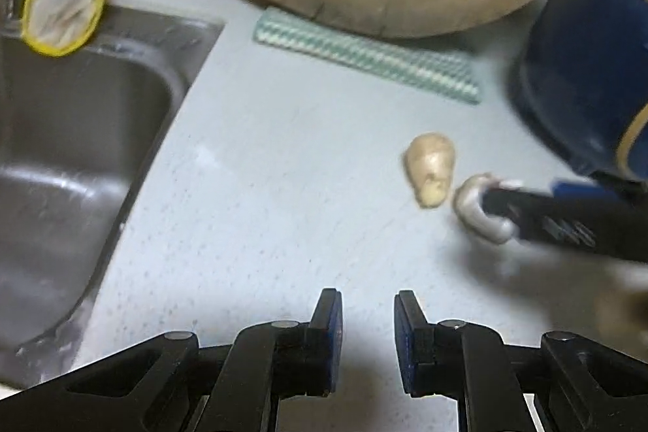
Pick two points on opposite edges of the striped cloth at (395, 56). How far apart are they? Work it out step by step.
True size ≈ 23.0 cm
Opposite edges: (259, 17), (478, 81)
Apparent size = √((478 - 259)² + (81 - 17)²) = 228 px
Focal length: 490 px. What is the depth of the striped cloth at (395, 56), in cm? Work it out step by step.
Distance = focal length · true size / apparent size = 490 · 23.0 / 228 = 49.4 cm
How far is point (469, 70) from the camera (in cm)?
51.1
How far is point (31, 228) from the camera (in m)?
0.452
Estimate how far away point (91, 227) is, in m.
0.481
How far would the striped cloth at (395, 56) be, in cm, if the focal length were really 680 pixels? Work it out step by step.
Distance = focal length · true size / apparent size = 680 · 23.0 / 228 = 68.6 cm
